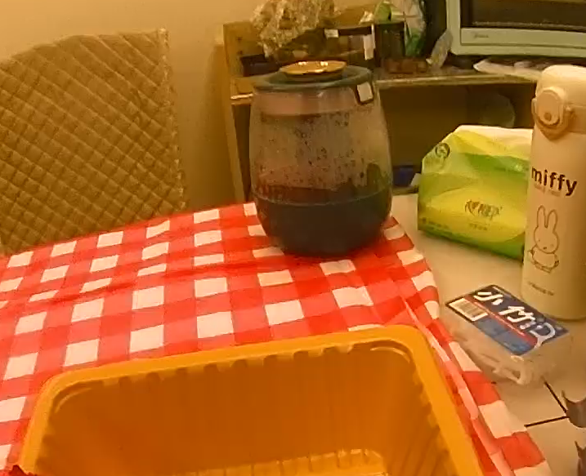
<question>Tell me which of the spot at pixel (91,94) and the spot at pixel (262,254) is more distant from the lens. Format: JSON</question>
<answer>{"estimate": "spot at pixel (91,94)"}</answer>
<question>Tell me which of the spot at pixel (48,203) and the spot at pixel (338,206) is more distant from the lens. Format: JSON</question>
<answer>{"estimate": "spot at pixel (48,203)"}</answer>
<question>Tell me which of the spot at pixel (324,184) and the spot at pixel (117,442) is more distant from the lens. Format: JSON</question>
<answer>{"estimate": "spot at pixel (324,184)"}</answer>
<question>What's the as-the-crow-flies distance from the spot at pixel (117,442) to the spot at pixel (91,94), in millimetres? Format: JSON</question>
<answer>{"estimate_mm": 980}</answer>
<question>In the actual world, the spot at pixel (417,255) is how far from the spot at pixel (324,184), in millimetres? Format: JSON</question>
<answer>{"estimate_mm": 102}</answer>
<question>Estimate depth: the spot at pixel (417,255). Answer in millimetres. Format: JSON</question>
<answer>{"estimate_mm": 532}</answer>
